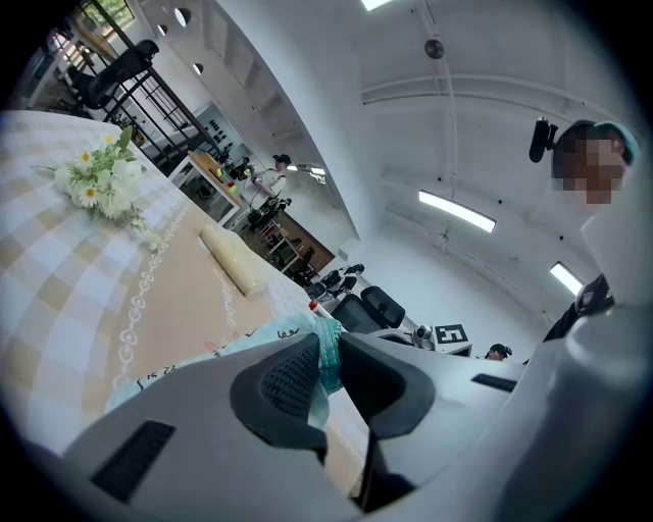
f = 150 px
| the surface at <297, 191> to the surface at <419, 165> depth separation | 3.18 meters. |
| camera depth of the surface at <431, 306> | 2.75 meters. |
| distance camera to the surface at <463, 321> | 2.33 meters. |
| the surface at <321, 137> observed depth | 2.27 meters. |
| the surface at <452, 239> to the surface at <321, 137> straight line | 3.30 meters. |
